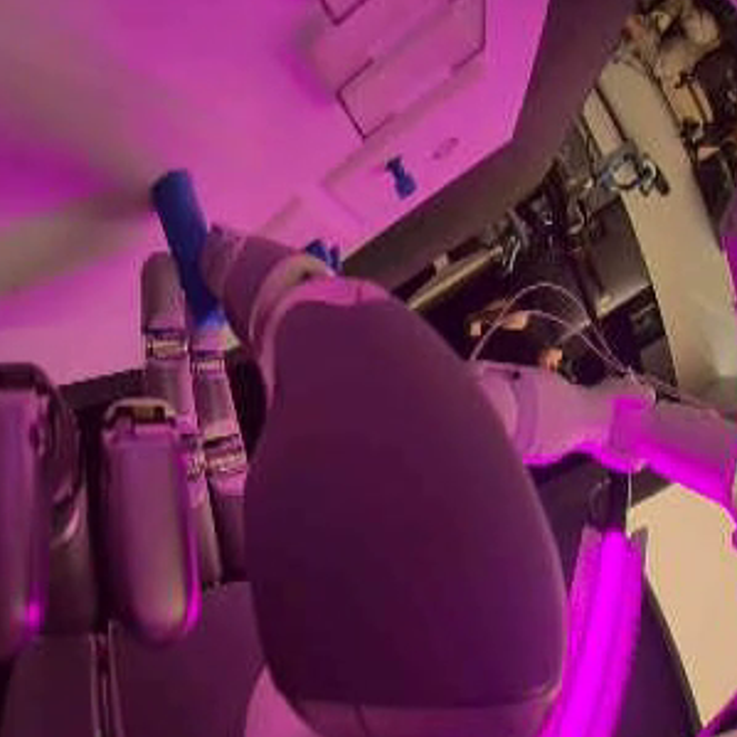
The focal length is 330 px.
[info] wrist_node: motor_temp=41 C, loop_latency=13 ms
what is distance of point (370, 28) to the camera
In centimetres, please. 9.3 centimeters
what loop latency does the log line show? 13 ms
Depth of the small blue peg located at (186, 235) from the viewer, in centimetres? 10.4 centimeters
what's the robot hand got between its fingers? a blue cylinder-shaped piece
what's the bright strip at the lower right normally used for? it's used to light up the area around it.
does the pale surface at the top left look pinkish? yes, it does
